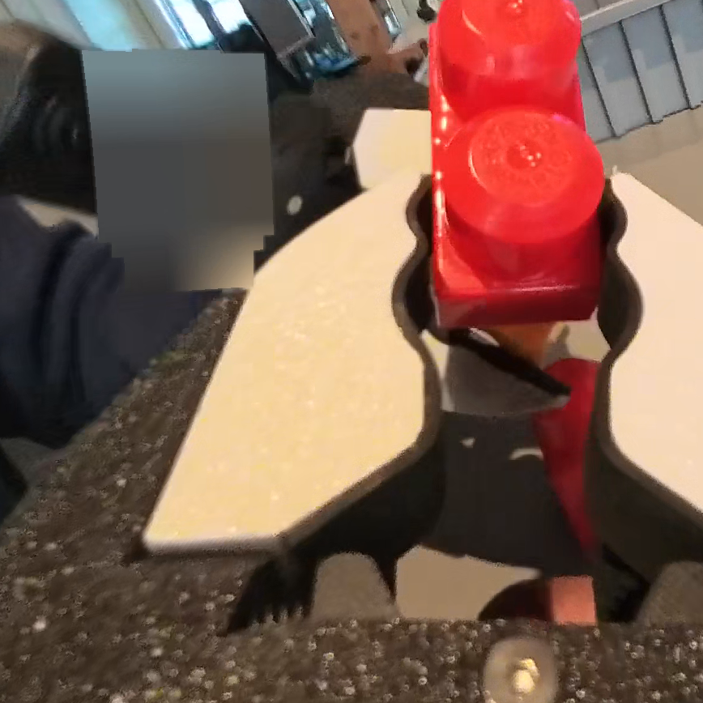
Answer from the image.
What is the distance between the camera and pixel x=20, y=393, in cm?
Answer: Roughly 44.2 cm.
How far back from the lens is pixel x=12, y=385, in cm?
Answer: It's roughly 43.8 cm from the lens.
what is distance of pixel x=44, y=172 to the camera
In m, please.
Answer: 0.192 m from the camera.
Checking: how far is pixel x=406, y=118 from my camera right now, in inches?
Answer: The depth is 7.4 in.
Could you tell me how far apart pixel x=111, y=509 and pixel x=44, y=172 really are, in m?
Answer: Around 0.143 m.
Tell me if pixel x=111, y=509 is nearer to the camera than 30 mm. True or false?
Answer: false
